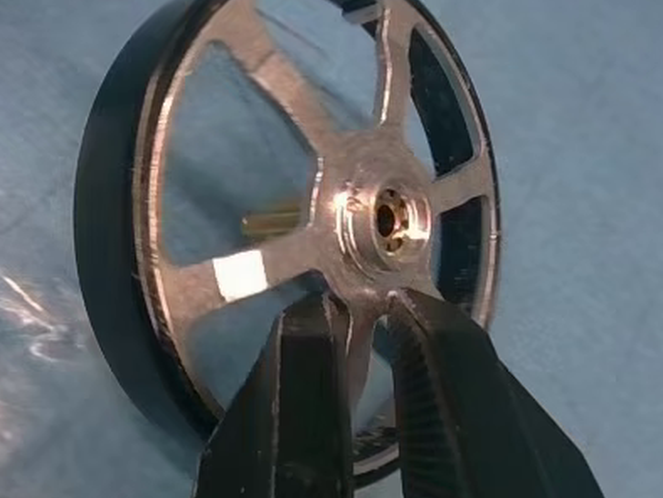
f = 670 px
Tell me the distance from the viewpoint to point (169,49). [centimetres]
8.9 centimetres
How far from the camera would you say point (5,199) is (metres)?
0.119 metres
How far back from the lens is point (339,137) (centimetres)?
11.1 centimetres
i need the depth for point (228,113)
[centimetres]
14.7 centimetres
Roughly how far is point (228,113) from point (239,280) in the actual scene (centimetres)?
6.1 centimetres
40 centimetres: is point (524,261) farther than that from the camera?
No
